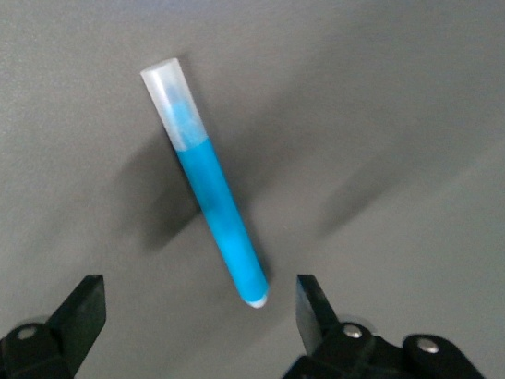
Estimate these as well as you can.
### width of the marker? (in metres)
~0.016 meters.

